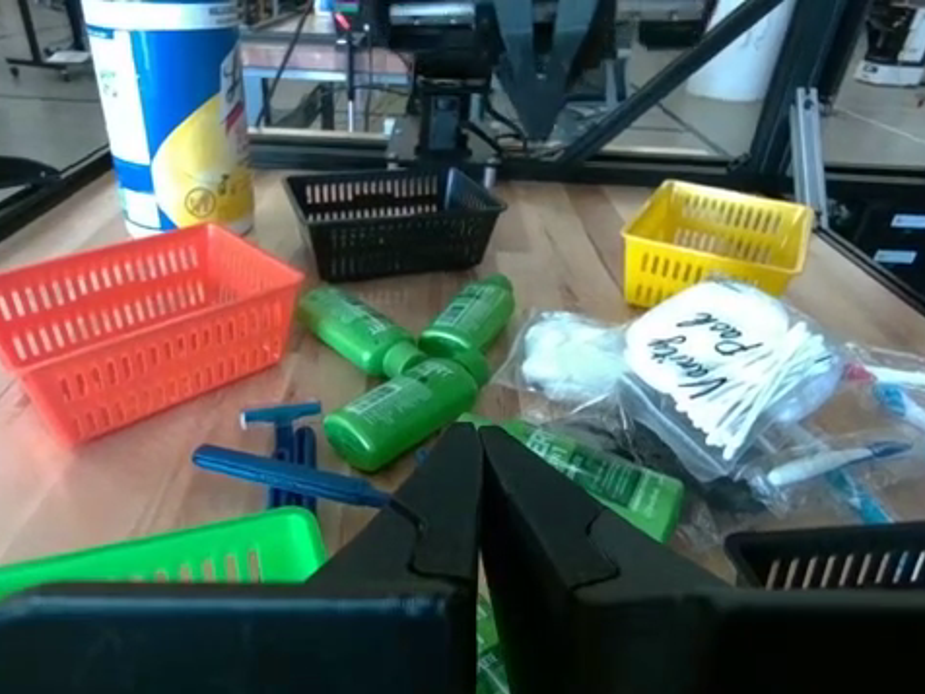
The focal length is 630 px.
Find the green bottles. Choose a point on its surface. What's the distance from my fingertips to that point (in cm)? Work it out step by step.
Where the fingertips would meet: at (477, 465), depth ≈ 11.0 cm
Green bottles: at (395, 413), depth ≈ 31.0 cm
Forward = object depth - fingertip depth = 31.0 - 11.0 = 20.0 cm
Right of the fingertips ≈ -2.2 cm
Down from the fingertips ≈ 0.9 cm
Total distance = sqrt(forward^2 + right^2 + down^2) = sqrt(20.0^2 + (-2.2)^2 + 0.9^2) = 20.1 cm
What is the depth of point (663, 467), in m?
0.29
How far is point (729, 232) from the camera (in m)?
0.53
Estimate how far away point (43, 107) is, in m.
4.29
